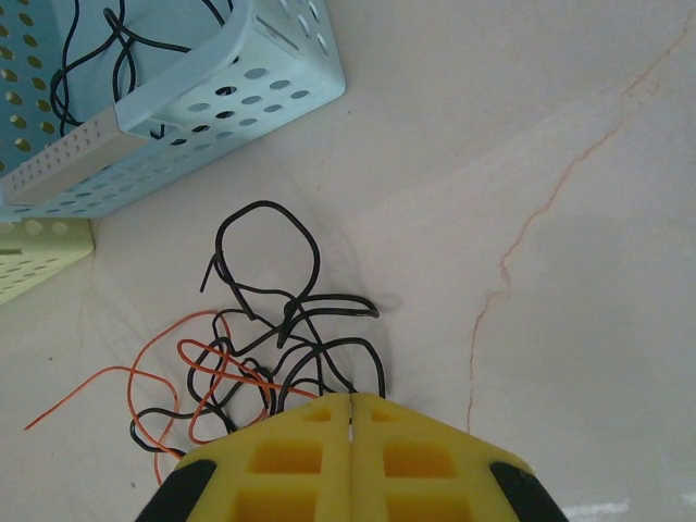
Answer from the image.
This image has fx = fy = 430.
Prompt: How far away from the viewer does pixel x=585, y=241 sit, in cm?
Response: It's roughly 15.6 cm from the lens.

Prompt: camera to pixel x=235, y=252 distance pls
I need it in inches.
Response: Pixel x=235, y=252 sits about 9.1 in away.

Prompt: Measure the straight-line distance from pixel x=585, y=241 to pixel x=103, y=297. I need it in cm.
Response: Around 28.4 cm, point to point.

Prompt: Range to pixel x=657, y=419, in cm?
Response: 14.8 cm from the camera.

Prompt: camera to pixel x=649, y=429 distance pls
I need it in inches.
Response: About 5.9 in from the camera.

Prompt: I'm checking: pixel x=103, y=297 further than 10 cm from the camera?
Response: Yes

